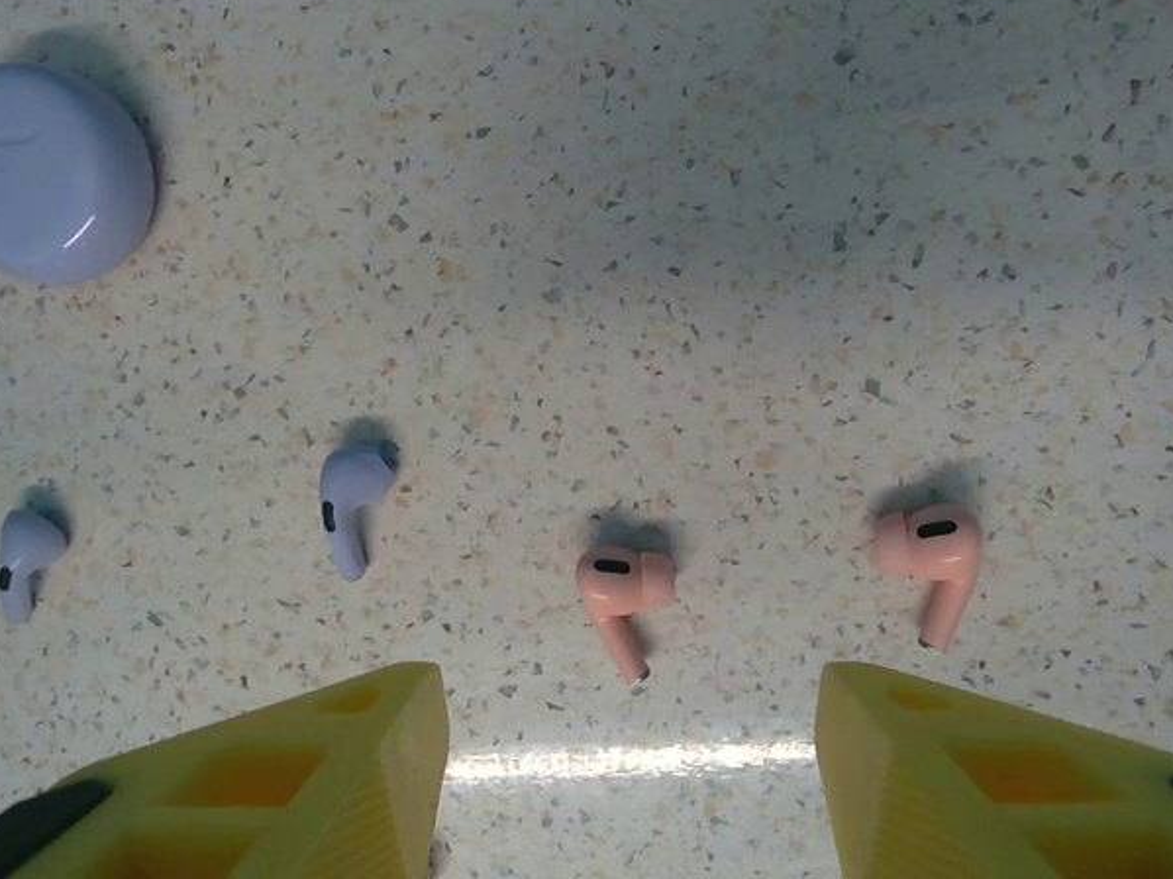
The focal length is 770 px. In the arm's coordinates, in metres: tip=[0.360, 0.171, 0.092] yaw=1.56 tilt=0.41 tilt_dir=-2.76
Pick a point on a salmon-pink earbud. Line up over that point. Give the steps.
Salmon-pink earbud: pixel (622, 583)
Going straight down, the gripper lands at: (689, 540)
Offset right in the image ≈ -0.013 m
Offset up in the image ≈ -0.007 m
Image right, in the arm's axes = (cos(yaw), sin(yaw)) = (cos(1.56), sin(1.56)) = (0.011, 1.000)
Image up, in the arm's axes = (-sin(yaw), cos(yaw)) = (-1.000, 0.011)
Move = offset right · image right + offset up · image up = -0.013 · (0.011, 1.000) + (-0.007) · (-1.000, 0.011) = (0.007, -0.013) m
Goal = tip + move = (0.360, 0.171) + (0.007, -0.013) = (0.367, 0.158) m
Length of the move = √(0.007² + (-0.013)²) = 0.015 m
Lined up already (within 0.02 m)? 0.015 < 0.02, so yes
